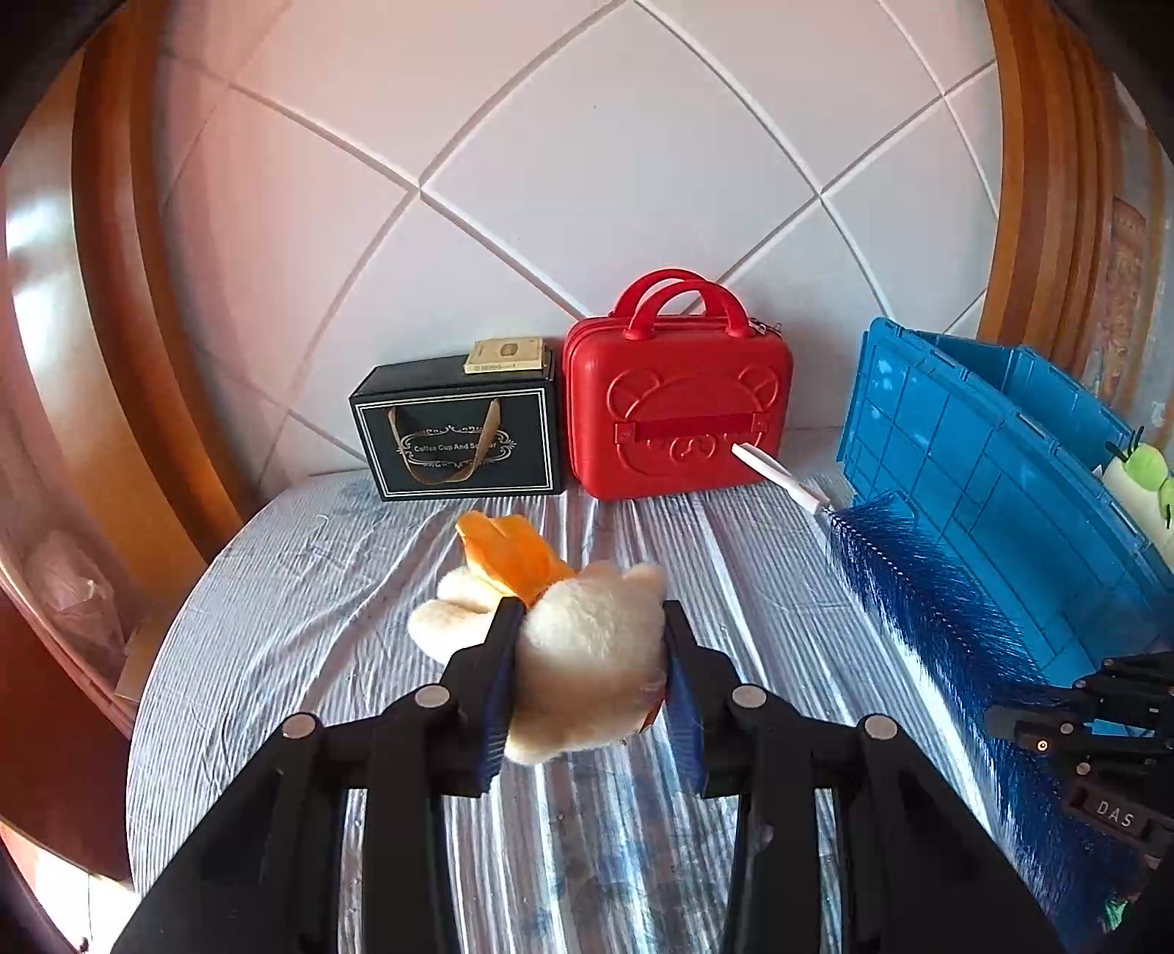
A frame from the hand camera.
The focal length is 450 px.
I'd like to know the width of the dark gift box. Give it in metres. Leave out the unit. 0.198
